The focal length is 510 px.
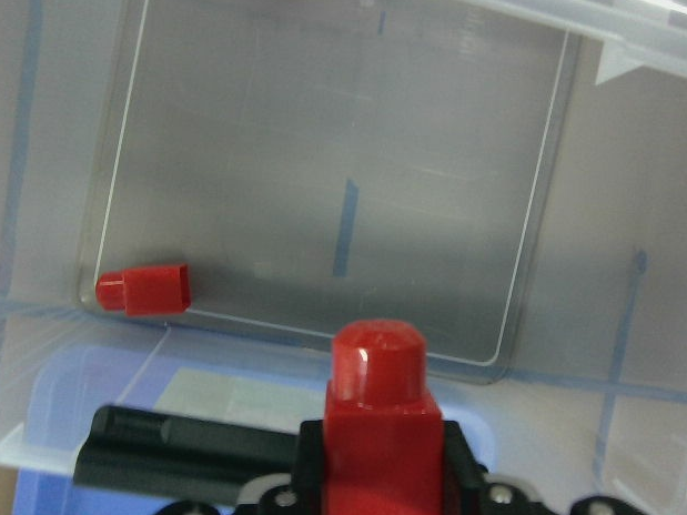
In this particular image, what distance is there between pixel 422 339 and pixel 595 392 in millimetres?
336

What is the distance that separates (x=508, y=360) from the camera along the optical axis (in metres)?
0.407

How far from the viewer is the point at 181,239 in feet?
1.213

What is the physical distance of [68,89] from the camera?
13.97 inches

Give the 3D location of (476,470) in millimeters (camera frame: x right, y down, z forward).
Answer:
(33, 52, 126)

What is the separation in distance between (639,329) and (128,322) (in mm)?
403

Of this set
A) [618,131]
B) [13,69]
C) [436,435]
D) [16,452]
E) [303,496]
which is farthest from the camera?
[618,131]

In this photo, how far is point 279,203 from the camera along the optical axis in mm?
376

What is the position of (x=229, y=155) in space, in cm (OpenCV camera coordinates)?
(-8.2, -7.3, 36.9)

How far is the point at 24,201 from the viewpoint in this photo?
1.170 ft

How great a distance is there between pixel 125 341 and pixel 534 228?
316 millimetres

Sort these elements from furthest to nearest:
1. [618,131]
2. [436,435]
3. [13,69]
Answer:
1. [618,131]
2. [13,69]
3. [436,435]

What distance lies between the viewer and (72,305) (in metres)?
0.365

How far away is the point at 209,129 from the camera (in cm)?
36.7

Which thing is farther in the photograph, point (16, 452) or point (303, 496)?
point (16, 452)

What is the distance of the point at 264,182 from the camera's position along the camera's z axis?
37.4 cm

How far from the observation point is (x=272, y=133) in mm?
372

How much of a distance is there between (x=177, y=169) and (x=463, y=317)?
0.790 feet

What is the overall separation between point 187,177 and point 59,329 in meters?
0.140

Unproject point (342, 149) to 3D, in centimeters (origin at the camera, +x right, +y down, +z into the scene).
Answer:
(-0.1, -8.0, 37.8)

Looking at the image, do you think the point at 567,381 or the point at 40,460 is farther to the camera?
the point at 567,381

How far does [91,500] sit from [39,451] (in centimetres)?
20.5

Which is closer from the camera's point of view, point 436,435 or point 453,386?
point 436,435
